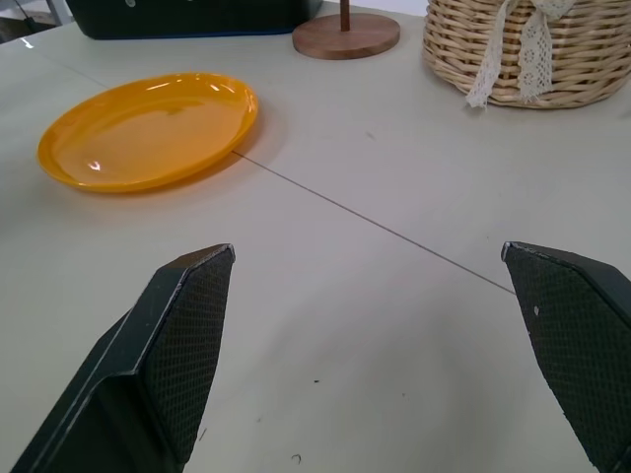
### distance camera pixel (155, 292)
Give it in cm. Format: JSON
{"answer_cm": 7.1}

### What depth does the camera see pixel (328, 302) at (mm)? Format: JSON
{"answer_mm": 214}

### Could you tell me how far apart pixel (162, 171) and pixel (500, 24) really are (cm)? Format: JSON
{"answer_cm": 30.0}

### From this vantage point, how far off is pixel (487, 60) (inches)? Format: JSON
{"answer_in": 12.9}

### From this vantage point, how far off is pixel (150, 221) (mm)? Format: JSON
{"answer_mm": 285}

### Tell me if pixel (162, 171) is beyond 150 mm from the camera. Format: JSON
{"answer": true}

